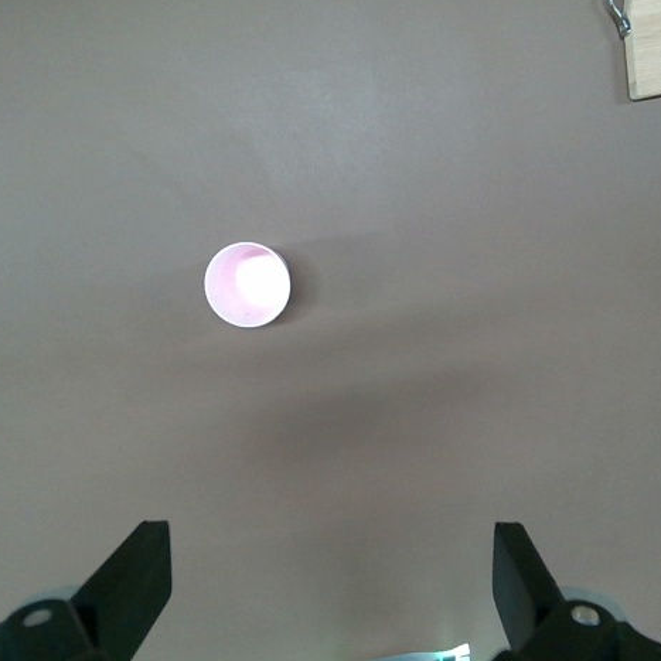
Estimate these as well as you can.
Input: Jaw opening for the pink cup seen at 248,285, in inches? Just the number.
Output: 3.3
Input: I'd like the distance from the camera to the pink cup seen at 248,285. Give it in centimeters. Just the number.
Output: 56.4
